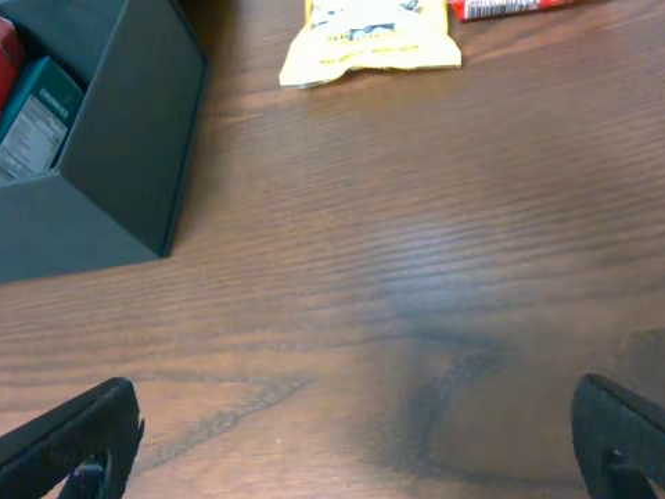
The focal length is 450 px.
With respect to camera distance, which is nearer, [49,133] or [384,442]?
[384,442]

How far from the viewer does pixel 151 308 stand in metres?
0.243

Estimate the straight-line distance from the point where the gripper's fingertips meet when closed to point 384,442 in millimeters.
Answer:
94

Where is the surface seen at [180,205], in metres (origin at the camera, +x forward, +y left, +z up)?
(0.276, 0.092, 0.027)

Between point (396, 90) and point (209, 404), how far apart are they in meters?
0.205

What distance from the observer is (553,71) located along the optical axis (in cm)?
24.9

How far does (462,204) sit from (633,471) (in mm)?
160

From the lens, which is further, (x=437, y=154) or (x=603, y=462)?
(x=437, y=154)

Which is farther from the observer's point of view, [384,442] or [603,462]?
[384,442]

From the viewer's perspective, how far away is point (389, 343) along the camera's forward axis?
0.197 meters

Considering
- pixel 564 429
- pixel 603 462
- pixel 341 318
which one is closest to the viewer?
pixel 603 462

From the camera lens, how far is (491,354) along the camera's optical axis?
0.182 metres

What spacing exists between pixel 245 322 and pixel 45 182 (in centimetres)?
10.7

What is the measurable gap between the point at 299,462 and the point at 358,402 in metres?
0.033

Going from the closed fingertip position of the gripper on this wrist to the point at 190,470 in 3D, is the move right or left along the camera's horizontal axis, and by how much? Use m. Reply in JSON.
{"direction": "left", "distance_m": 0.064}

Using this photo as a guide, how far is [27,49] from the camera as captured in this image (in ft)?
1.114

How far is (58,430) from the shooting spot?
0.237 ft

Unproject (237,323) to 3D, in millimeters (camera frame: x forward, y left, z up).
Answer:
(223, 46, -36)

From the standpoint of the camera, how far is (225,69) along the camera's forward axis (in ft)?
1.102

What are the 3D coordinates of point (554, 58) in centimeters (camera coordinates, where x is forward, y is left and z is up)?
(25.4, -12.9, 11.0)

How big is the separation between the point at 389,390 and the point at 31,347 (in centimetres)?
20.1

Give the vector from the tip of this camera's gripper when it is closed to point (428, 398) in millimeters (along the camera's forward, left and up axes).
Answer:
(86, -36, -26)

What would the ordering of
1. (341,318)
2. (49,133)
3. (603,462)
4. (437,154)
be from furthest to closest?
(49,133) > (437,154) > (341,318) > (603,462)

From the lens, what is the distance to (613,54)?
244mm

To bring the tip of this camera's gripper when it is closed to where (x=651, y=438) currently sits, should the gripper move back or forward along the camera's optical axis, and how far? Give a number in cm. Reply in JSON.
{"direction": "back", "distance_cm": 2.6}

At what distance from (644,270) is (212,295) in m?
0.200

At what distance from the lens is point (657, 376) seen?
161 millimetres
